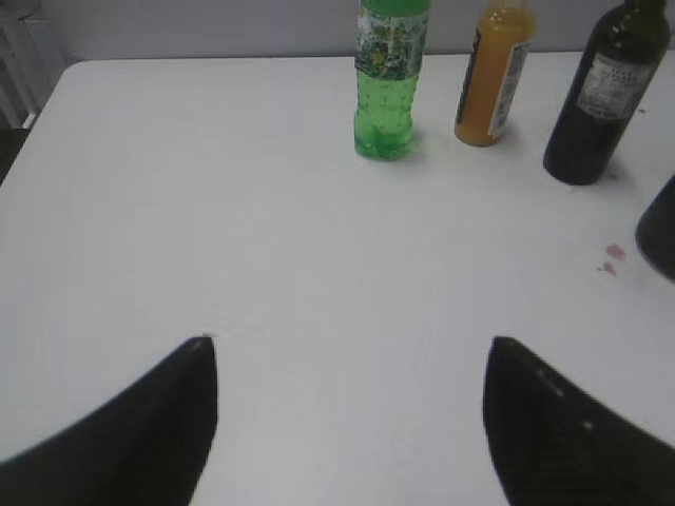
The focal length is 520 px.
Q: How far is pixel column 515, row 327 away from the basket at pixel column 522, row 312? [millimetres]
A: The camera can't see the basket from here.
Q: Need the closer of pixel column 178, row 234 and pixel column 579, row 378 to the camera.
A: Pixel column 579, row 378
Q: Give me the range from the camera to the bottle at pixel column 605, row 95. [millimetres]
A: 426 millimetres
